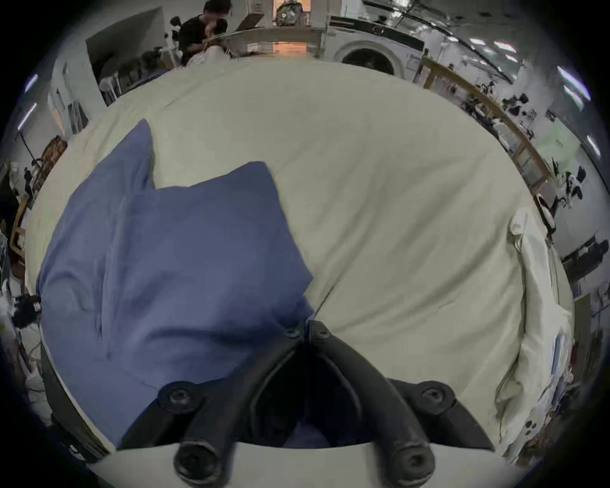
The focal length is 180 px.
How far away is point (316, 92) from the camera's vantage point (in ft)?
0.794

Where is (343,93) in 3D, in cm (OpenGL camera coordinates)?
(6.9, 27.2, -24.8)

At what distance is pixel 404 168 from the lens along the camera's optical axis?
16.8 cm

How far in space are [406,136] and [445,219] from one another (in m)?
0.138

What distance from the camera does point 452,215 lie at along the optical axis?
14.7 cm

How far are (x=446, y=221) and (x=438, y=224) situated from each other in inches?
0.52

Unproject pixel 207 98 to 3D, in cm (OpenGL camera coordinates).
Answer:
(-18.2, 27.3, -23.2)

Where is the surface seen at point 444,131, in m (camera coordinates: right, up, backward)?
(0.279, 0.226, -0.240)

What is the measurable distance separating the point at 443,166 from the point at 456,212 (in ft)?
0.253

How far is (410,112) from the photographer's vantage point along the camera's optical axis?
249mm

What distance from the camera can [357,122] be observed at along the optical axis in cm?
20.2

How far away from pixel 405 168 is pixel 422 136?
0.383 ft

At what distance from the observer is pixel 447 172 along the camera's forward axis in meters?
0.175

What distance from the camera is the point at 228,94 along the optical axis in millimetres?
233

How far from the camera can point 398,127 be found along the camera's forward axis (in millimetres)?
209

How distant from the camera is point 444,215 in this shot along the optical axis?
14.6 centimetres

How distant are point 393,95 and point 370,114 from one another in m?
0.192
